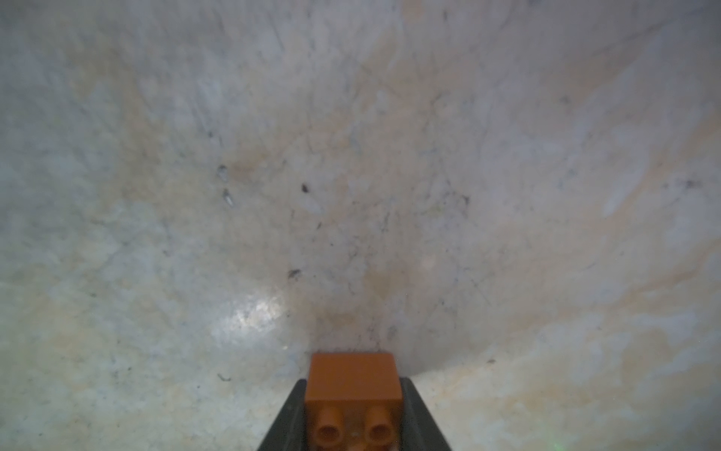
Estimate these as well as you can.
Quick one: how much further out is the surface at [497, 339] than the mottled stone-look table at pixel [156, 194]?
21mm.
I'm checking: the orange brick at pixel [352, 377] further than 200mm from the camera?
No.
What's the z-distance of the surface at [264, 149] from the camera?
It's roughly 74mm from the lens.
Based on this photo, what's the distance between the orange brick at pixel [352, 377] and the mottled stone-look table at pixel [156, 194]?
Somewhere around 82mm.
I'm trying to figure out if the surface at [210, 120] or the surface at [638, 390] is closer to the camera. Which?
The surface at [210, 120] is in front.
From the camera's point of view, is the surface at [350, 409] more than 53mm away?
Yes.
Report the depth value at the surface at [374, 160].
Estimated at 76mm.
